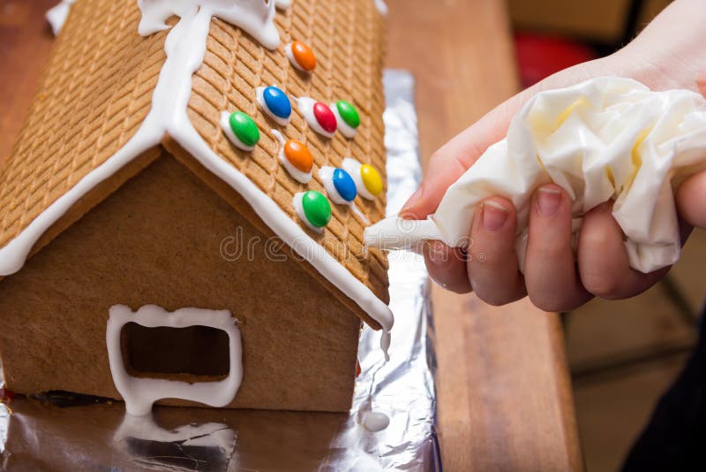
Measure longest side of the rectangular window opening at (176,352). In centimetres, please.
Somewhere around 4.0 centimetres.
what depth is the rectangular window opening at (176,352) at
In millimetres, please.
Roughly 451 millimetres.
